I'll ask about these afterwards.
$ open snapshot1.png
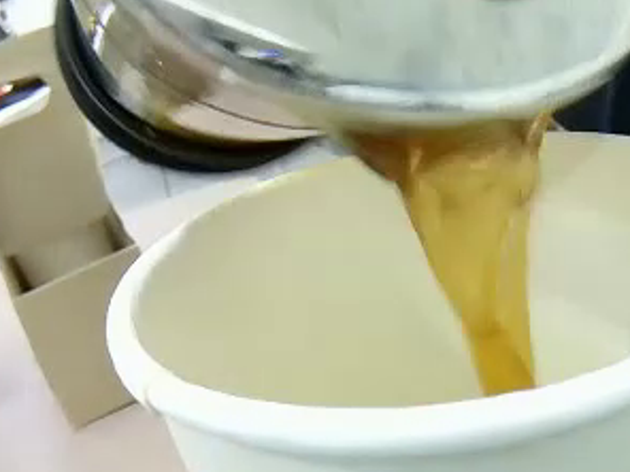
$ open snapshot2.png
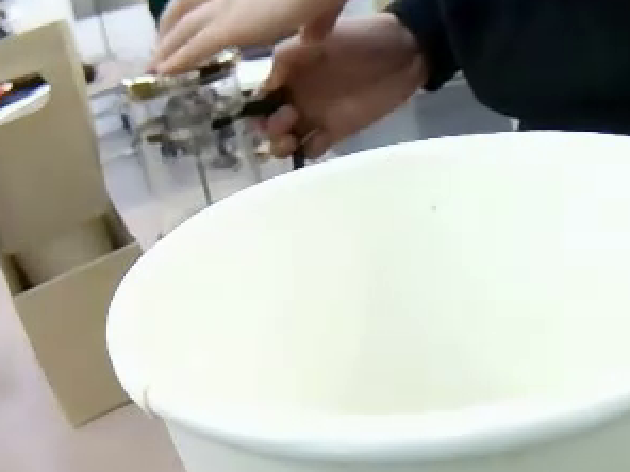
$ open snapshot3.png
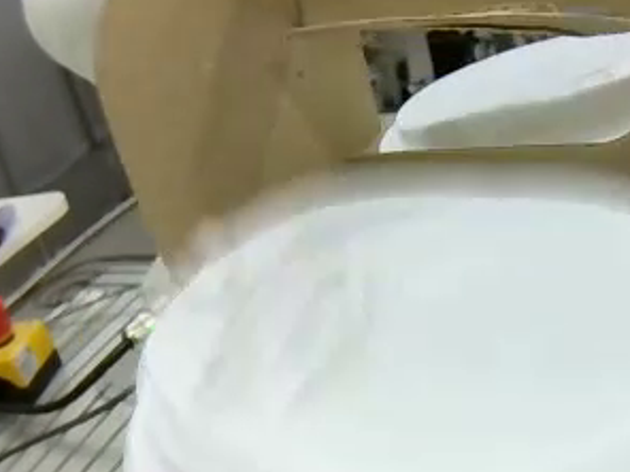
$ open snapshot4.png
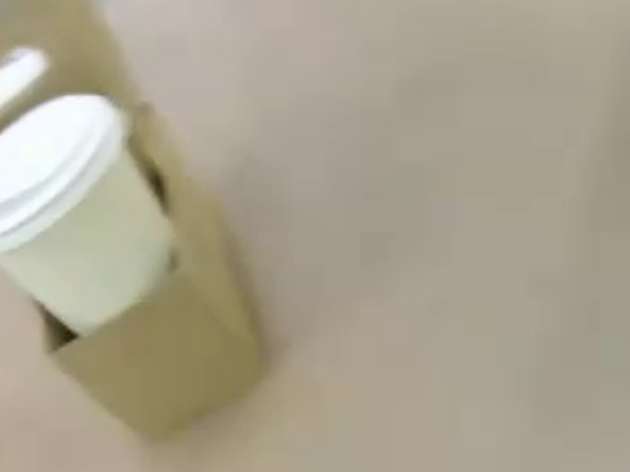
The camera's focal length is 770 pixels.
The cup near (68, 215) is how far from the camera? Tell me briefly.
It's 12.8 inches away.
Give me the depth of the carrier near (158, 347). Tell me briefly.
15.3 inches from the camera.
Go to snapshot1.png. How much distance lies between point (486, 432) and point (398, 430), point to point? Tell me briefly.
That's roughly 0.3 inches.
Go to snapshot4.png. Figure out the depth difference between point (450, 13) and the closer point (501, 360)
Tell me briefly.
by 9.0 inches
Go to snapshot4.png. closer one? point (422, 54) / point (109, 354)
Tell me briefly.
Point (109, 354), it seems.
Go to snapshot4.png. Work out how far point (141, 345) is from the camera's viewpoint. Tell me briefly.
Close to 15.1 inches.
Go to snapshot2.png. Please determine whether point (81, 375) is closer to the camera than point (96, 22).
yes
